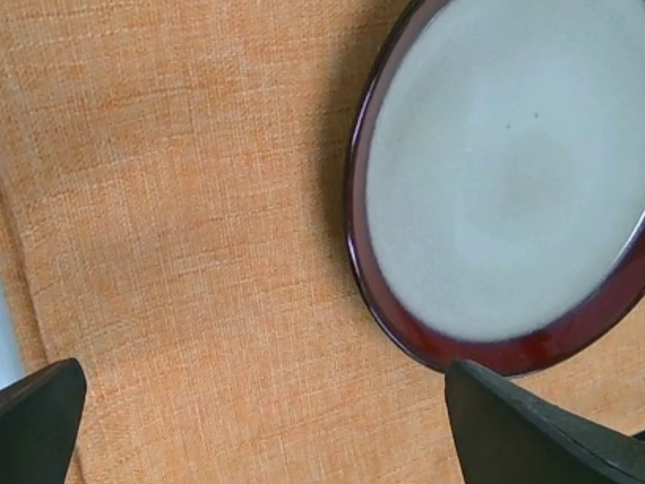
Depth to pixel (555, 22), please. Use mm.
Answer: About 275 mm
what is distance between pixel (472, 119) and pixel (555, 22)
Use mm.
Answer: About 53 mm
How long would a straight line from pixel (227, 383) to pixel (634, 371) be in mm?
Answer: About 250 mm
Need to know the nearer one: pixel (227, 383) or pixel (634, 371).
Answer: Pixel (227, 383)
